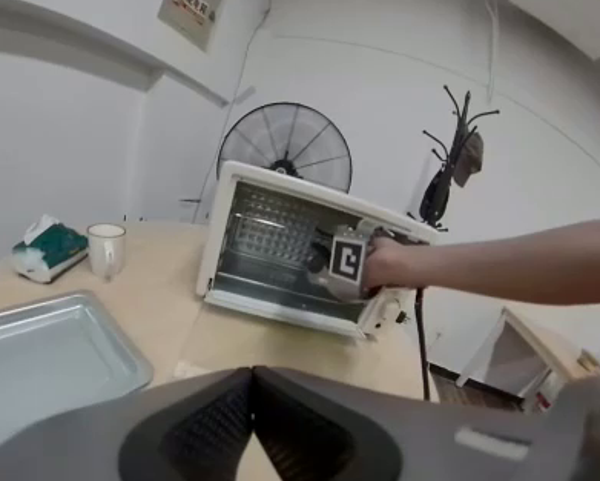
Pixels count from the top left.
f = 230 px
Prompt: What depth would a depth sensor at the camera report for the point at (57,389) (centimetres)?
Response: 13.3 cm

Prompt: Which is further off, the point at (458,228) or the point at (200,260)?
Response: The point at (458,228)

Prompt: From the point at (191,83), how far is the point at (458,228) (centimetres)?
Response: 195.1 cm

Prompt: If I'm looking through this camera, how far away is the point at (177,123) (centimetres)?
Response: 123.4 cm

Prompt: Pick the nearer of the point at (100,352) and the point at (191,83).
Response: The point at (100,352)

